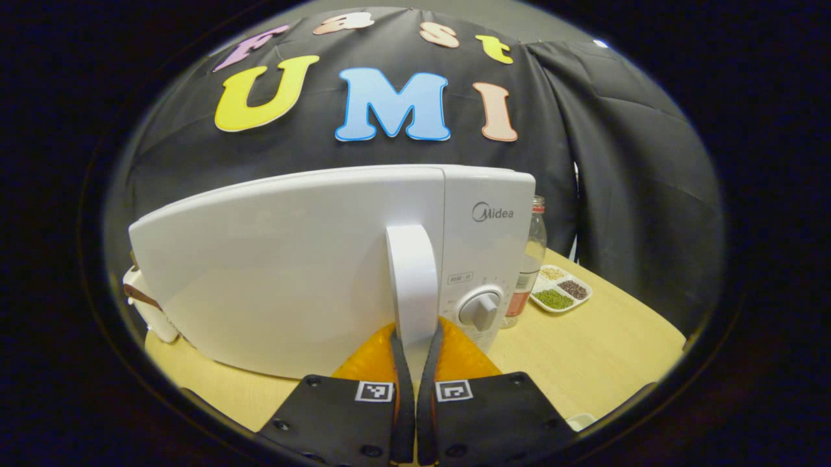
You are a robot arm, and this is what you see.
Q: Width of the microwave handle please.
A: 2.2 centimetres
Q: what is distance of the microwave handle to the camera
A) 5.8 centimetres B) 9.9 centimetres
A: B)
